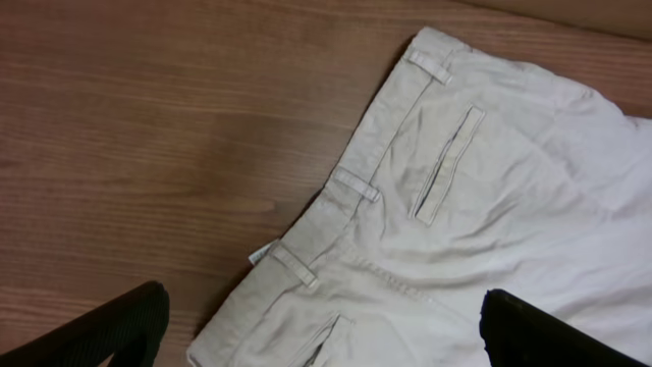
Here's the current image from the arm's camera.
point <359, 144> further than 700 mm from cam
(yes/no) no
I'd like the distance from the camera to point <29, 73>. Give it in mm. It's roughly 328 mm from the lens.
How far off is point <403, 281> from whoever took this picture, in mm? Around 354 mm.
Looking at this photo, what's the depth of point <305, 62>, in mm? I'd say 354 mm.
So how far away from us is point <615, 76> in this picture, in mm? About 387 mm from the camera.
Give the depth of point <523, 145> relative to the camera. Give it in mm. The camera is 373 mm from point <523, 145>.
